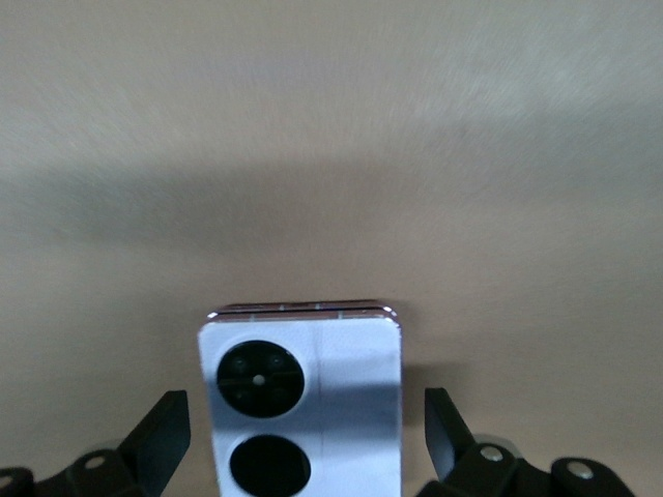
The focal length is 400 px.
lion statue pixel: Can't see any lion statue.
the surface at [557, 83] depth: 13.1 cm.
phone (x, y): [301, 399]
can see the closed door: False.
